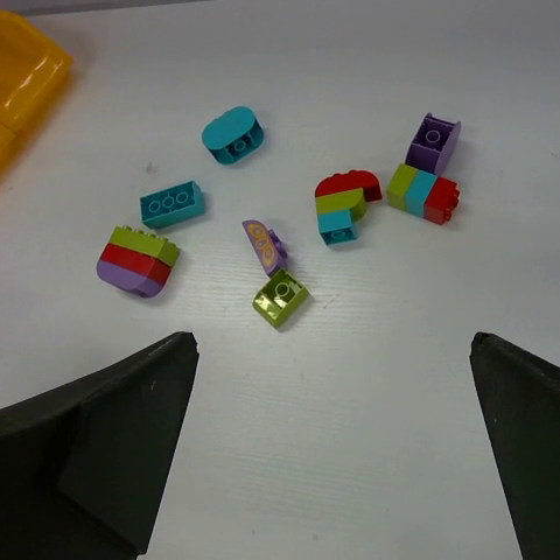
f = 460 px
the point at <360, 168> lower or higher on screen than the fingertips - Higher
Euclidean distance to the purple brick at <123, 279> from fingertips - 14 inches
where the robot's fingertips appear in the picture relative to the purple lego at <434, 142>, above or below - Below
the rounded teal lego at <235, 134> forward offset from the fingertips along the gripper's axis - 14 inches
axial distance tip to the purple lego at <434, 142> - 12 inches
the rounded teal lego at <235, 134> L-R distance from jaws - Left by 4 inches
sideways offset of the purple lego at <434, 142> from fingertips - Right by 4 inches
